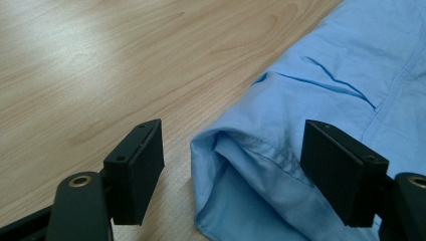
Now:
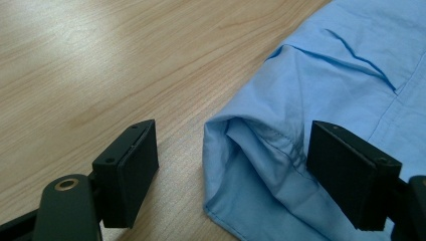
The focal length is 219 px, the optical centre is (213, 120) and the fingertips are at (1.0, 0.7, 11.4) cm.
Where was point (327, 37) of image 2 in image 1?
[307, 64]
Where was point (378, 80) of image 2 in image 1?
[358, 100]
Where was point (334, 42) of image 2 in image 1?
[314, 68]
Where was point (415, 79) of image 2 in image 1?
[390, 100]
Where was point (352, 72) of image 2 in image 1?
[332, 93]
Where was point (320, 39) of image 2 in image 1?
[301, 65]
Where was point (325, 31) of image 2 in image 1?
[305, 59]
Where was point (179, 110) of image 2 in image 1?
[172, 130]
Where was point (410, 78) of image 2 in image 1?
[386, 99]
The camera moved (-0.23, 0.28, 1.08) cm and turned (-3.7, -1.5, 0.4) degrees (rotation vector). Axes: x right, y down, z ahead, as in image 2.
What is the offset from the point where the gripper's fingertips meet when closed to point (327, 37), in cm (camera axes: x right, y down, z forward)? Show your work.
In image 1: (307, 64)
Lens distortion: small
Without the rotation = (307, 64) rotated by (3.7, 1.5, -0.4) degrees = (315, 47)
Parallax in x = 315 - 327 = -12 px
Pixels from centre = 315 - 213 = 102 px
Depth = (focal length * move right - pixels from centre * move ahead) / parallax = (219 * (-0.23) - 102 * 1.08) / (-12) = (-50.37 - 110.16) / (-12) = -160.53 / (-12) = 13.4 cm
Right of the camera = (x - centre x) * depth / focal length = (327 - 213) * 13.4 / 219 = 7.0 cm
Down from the camera = (y - centre y) * depth / focal length = (37 - 120) * 13.4 / 219 = -5.1 cm
From the fingertips = (right, down, depth) - fingertips = (7.0, -5.1, 13.4) - (1.0, 0.7, 11.4) = (6.0, -5.8, 2.0) cm
Between the fingers? no
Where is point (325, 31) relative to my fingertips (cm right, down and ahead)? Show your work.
In image 1: (305, 59)
Lens distortion: small
Without the rotation = (305, 59) rotated by (3.7, 1.5, -0.4) degrees = (313, 42)
Parallax in x = 313 - 325 = -12 px
Pixels from centre = 313 - 213 = 100 px
Depth = (focal length * move right - pixels from centre * move ahead) / parallax = (219 * (-0.23) - 100 * 1.08) / (-12) = (-50.37 - 108) / (-12) = -158.37 / (-12) = 13.2 cm
Right of the camera = (x - centre x) * depth / focal length = (325 - 213) * 13.2 / 219 = 6.8 cm
Down from the camera = (y - centre y) * depth / focal length = (31 - 120) * 13.2 / 219 = -5.4 cm
From the fingertips = (right, down, depth) - fingertips = (6.8, -5.4, 13.2) - (1.0, 0.7, 11.4) = (5.8, -6.1, 1.8) cm
Between the fingers? no
